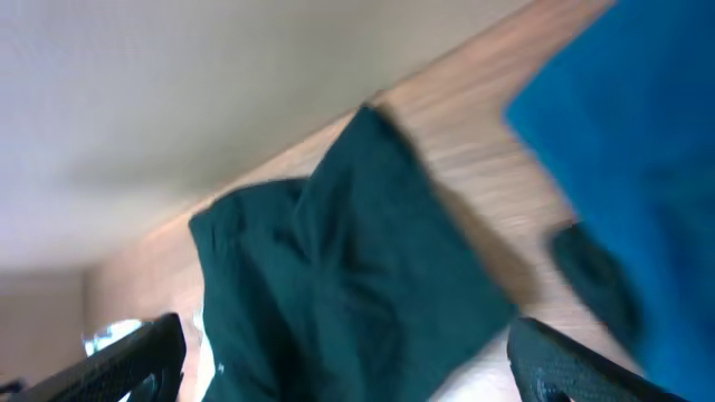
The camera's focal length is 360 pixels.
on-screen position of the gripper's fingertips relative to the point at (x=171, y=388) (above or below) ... above
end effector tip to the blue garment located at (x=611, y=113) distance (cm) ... 24.8
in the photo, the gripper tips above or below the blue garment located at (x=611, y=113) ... below
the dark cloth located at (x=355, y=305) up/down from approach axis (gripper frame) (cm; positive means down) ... 18.3
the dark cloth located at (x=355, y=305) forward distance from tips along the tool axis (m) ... 0.223
